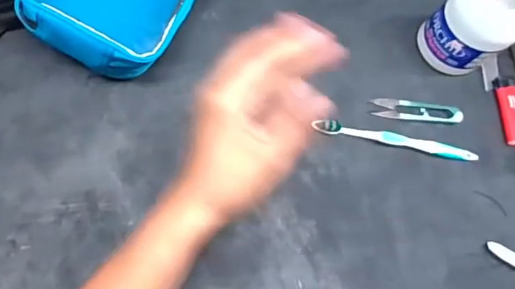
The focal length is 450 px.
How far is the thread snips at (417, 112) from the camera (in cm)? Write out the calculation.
Edges: (371, 105), (463, 116)
Real size across the view ≈ 10.6 cm
Apparent size = √((463 - 371)² + (116 - 105)²) = 93 px
Distance = focal length · real size / apparent size = 450 · 10.6 / 93 = 51.3 cm
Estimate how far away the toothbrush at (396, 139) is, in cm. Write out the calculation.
Edges: (314, 124), (478, 158)
Real size across the view ≈ 18.3 cm
Apparent size = √((478 - 314)² + (158 - 124)²) = 167 px
Distance = focal length · real size / apparent size = 450 · 18.3 / 167 = 49.3 cm
